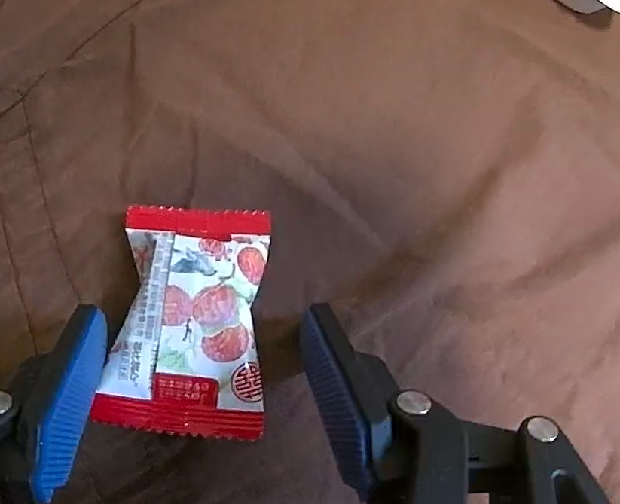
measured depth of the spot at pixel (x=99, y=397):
4.2 inches.
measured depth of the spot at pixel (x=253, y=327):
5.2 inches.
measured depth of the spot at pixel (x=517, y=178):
6.5 inches.
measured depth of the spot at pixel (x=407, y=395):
3.4 inches.
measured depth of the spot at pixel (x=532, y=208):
6.4 inches.
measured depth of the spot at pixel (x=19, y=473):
2.3 inches.
